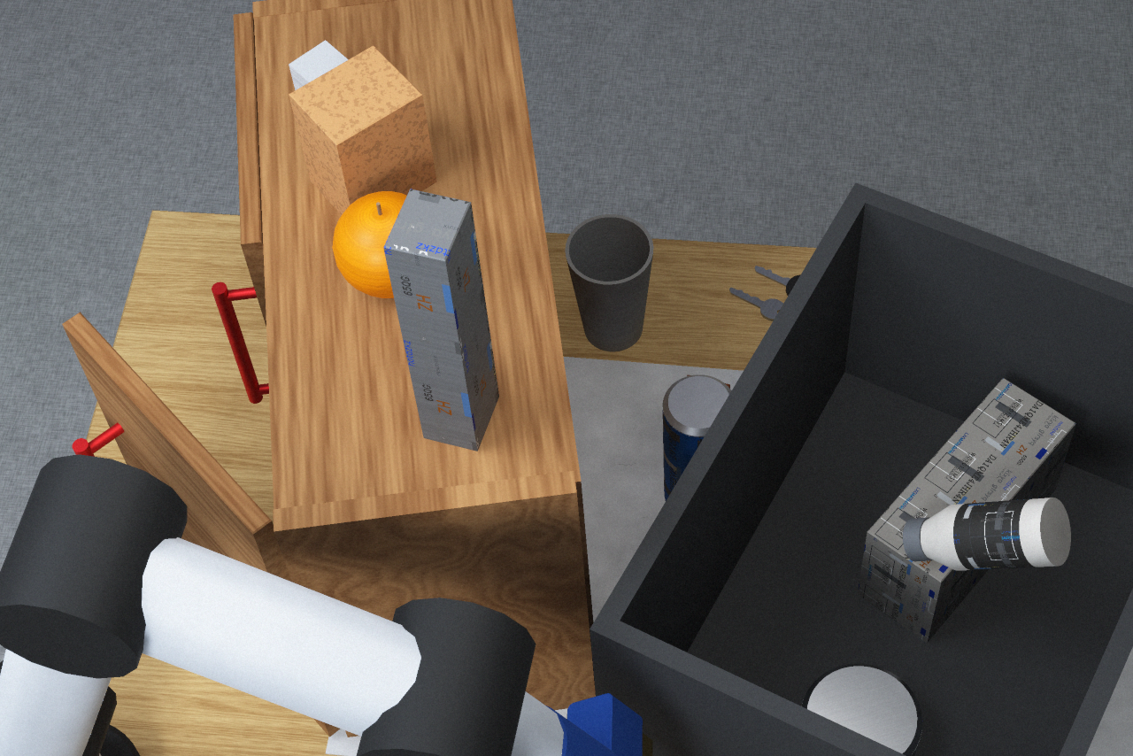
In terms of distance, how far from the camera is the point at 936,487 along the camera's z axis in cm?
139.9

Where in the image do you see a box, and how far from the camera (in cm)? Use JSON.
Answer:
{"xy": [964, 471], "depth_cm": 140.6}

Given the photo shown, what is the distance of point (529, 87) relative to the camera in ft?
8.669

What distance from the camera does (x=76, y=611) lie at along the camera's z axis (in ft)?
3.282

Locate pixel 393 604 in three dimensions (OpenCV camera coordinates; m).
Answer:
(-0.112, 0.146, 1.262)

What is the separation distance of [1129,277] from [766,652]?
3.831 ft

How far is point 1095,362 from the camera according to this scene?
4.600 feet

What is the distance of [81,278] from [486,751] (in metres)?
1.593

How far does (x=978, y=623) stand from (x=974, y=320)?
0.224 meters

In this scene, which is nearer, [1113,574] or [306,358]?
[306,358]

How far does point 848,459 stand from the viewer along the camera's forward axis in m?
1.529

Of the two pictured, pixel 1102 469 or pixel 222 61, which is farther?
pixel 222 61

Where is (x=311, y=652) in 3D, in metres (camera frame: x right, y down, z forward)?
(-0.137, 0.148, 1.049)

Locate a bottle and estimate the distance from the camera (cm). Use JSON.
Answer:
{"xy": [992, 535], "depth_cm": 129.9}

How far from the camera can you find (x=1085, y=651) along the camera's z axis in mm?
1428

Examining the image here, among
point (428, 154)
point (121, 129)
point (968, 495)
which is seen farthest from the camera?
point (121, 129)

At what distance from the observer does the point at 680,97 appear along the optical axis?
103.08 inches

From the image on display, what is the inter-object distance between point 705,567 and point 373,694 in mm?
392

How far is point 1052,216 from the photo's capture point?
2.476m
